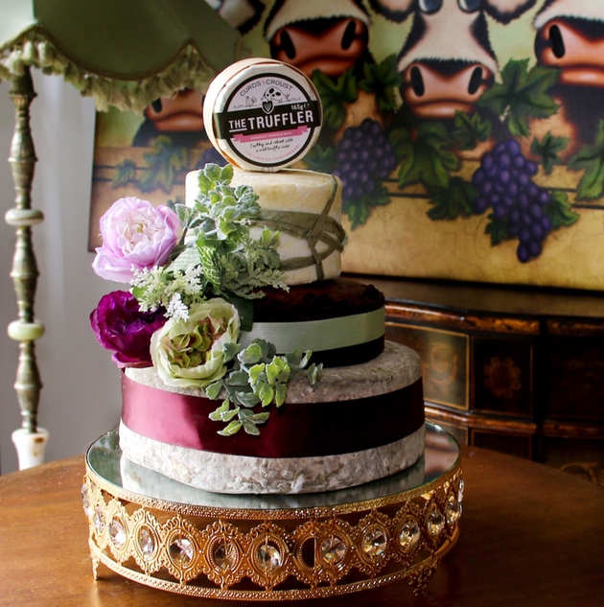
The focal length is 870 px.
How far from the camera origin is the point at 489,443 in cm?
185

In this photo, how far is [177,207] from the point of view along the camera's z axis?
3.40 feet

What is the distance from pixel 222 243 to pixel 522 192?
132 centimetres

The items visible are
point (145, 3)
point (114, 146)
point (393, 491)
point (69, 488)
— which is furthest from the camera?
point (114, 146)

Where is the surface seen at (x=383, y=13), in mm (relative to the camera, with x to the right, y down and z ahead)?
(209, -748, 2256)

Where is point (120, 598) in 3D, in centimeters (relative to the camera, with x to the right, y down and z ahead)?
(-21, 34, 101)

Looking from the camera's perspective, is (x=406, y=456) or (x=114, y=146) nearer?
(x=406, y=456)

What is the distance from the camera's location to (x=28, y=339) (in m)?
2.22

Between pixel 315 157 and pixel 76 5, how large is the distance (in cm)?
82

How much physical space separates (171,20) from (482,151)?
817mm

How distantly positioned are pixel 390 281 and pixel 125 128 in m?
0.89

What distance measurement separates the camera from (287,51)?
2371 millimetres

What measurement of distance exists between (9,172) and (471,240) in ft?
4.30

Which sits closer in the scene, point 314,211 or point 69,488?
point 314,211

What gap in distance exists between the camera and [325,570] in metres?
0.98

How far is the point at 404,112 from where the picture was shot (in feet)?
7.43

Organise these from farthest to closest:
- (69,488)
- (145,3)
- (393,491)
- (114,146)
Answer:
1. (114,146)
2. (145,3)
3. (69,488)
4. (393,491)

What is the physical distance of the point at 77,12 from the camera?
5.76 ft

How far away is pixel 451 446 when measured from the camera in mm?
1198

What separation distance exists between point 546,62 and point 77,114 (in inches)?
51.6

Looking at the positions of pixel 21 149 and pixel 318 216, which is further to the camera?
pixel 21 149

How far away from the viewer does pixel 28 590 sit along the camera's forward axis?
1008mm

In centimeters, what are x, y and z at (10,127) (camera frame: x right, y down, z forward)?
(-82, -50, 247)
